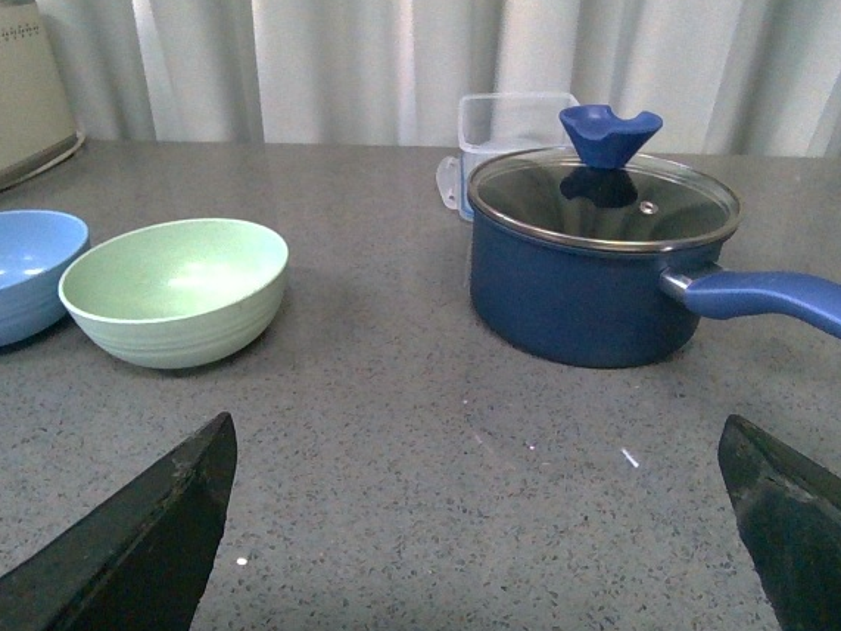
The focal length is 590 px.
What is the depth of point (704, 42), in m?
0.682
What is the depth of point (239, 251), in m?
0.425
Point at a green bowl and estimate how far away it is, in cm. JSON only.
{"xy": [174, 294], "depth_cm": 42.2}
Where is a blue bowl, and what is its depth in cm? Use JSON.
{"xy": [8, 257], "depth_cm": 44.5}
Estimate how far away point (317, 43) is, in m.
0.725
